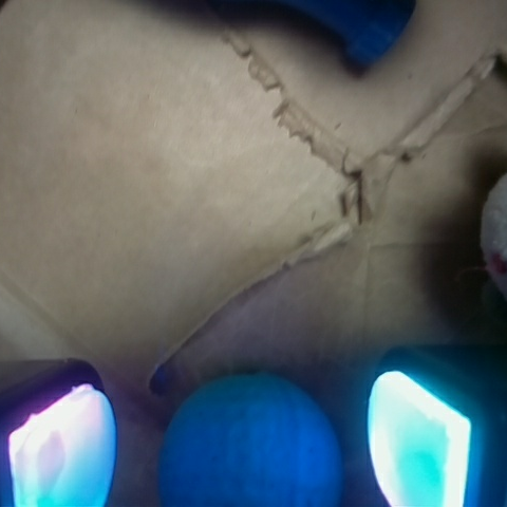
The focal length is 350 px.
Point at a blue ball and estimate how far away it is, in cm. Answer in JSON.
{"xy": [250, 443], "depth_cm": 6.7}
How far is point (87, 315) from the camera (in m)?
0.099
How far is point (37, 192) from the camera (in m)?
0.094
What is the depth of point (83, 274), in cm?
9.7
